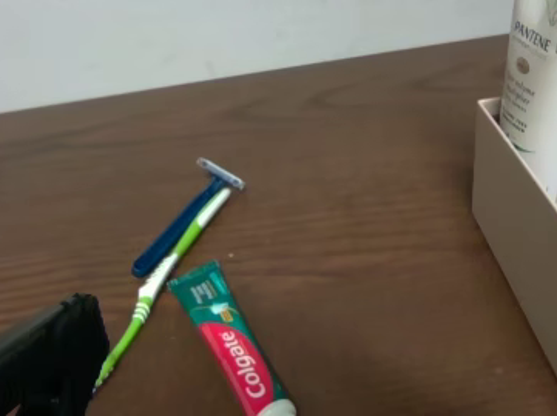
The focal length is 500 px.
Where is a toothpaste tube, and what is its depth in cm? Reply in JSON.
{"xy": [199, 290], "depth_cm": 31.4}
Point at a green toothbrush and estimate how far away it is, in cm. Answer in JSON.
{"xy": [151, 285], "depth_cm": 32.2}
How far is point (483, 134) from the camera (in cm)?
30.9
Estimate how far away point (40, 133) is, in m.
0.543
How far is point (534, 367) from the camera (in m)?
0.259
